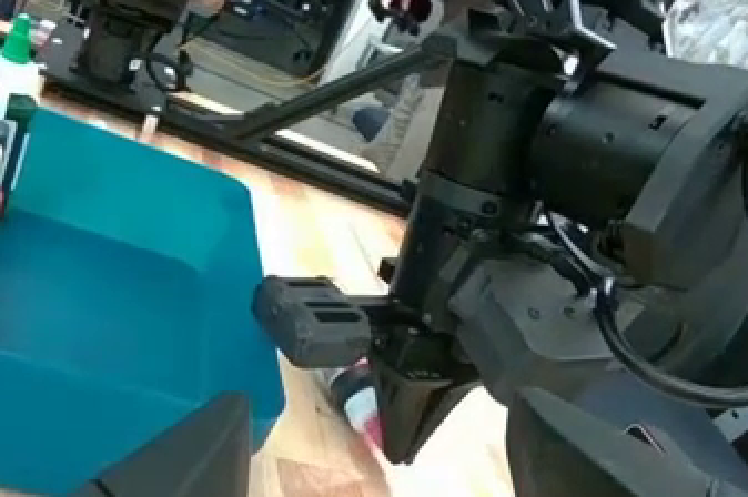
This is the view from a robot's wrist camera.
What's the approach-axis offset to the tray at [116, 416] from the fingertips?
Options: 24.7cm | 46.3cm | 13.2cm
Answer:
13.2cm
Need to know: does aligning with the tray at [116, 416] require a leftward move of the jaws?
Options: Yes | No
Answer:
Yes
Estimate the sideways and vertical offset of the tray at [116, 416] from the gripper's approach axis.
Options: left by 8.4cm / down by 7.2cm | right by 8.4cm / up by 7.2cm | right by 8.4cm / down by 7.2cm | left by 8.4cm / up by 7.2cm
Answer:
left by 8.4cm / down by 7.2cm
